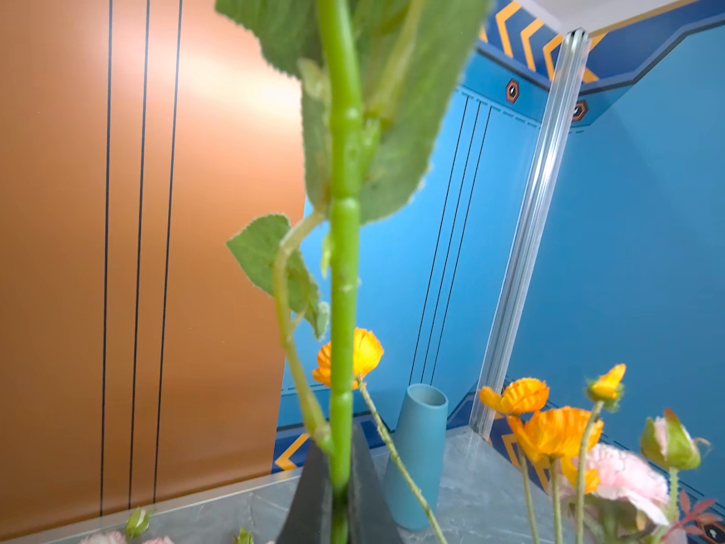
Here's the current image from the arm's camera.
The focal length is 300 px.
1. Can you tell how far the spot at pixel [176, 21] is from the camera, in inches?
Approx. 14.6in.
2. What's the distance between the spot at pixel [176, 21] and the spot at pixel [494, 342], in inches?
Approx. 35.8in.
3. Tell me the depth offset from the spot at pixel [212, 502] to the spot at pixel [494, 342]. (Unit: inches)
Approx. 14.1in.
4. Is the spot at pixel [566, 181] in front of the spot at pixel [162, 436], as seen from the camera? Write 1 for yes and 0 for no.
0
